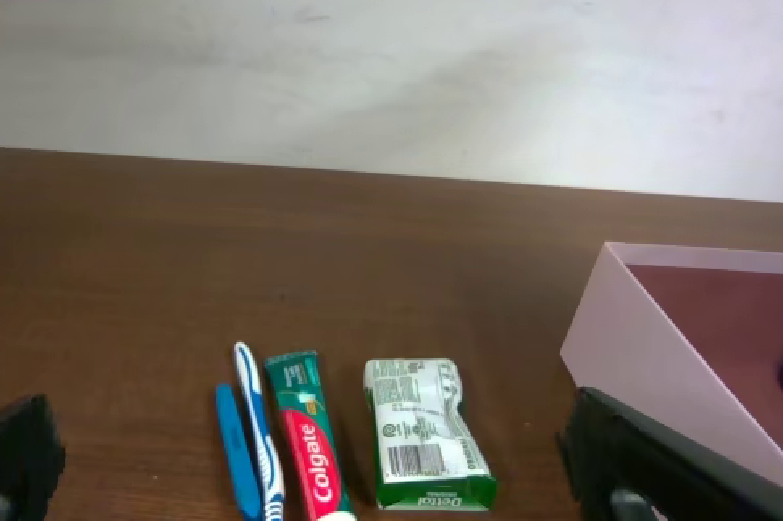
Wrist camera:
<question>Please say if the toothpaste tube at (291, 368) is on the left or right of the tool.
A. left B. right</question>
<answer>A</answer>
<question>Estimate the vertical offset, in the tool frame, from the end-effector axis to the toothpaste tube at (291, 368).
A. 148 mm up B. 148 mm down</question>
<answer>B</answer>
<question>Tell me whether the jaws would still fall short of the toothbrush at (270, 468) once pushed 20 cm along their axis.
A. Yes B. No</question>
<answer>B</answer>
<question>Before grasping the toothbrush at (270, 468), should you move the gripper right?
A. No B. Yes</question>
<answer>A</answer>
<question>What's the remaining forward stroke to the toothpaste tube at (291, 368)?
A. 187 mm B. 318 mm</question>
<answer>A</answer>
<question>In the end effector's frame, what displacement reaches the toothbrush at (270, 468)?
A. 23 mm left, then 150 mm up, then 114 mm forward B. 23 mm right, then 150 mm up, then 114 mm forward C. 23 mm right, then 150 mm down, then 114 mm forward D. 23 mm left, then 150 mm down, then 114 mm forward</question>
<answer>D</answer>
